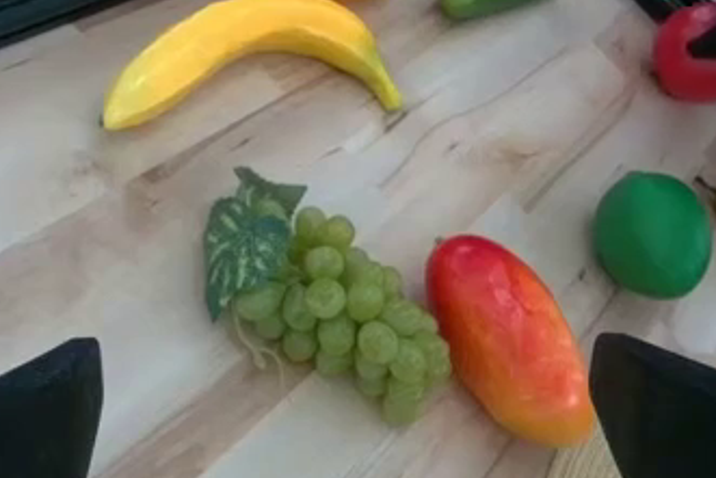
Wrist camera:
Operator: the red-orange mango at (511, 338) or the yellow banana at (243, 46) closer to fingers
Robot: The red-orange mango
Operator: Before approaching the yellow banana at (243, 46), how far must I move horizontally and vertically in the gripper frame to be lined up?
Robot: Left: 34 mm / up: 28 mm
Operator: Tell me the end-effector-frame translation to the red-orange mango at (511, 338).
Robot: Right: 101 mm / down: 103 mm / forward: 211 mm
